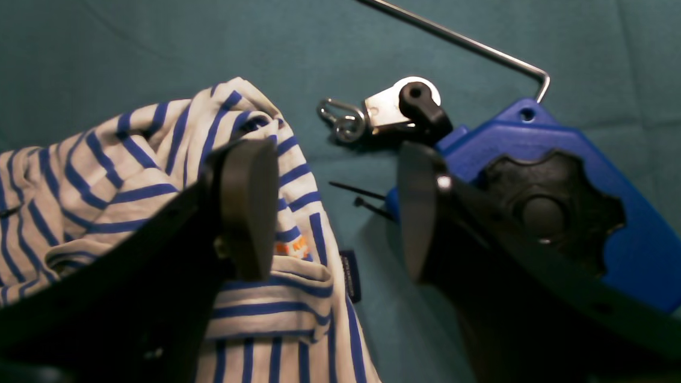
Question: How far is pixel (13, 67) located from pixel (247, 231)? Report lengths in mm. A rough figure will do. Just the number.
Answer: 301

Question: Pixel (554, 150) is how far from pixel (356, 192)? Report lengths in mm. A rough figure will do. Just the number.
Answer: 106

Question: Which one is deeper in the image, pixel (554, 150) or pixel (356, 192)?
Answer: pixel (356, 192)

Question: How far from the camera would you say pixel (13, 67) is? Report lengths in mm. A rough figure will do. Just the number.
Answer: 243

